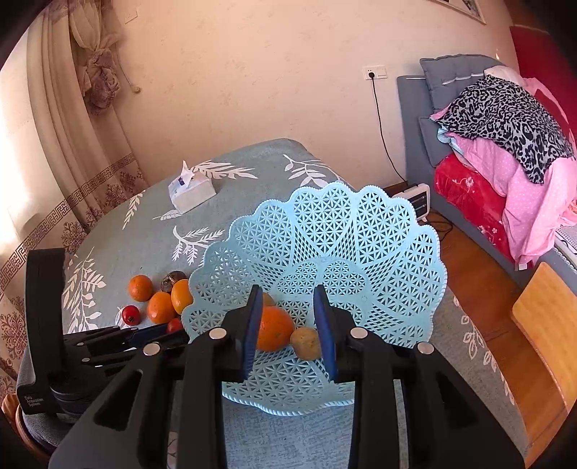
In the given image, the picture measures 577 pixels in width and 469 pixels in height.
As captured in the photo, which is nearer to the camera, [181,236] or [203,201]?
[181,236]

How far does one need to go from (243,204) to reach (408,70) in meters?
1.527

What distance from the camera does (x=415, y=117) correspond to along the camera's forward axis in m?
1.094

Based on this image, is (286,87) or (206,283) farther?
(286,87)

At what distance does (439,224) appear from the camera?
1.169 metres

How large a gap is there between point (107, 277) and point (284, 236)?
379mm

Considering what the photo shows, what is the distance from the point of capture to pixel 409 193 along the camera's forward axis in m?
1.125

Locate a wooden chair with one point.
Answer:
[548, 325]

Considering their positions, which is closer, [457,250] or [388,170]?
[457,250]

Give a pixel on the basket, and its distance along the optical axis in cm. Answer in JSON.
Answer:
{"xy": [361, 245], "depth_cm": 21.5}

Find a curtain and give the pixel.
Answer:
(72, 144)

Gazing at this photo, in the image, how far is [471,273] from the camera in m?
0.850

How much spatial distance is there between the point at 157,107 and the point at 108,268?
3.346ft

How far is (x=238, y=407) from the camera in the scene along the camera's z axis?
13.6 cm

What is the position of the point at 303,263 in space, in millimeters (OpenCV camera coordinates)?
(19, 29, 239)

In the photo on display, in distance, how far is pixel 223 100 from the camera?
1005 millimetres

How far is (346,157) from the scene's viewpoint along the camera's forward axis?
1326mm

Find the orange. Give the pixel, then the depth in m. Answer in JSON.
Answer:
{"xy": [276, 333], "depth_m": 0.157}

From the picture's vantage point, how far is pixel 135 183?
1043 millimetres

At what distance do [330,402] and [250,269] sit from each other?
166 millimetres

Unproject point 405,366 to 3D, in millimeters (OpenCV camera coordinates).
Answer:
(44, 47, 62)
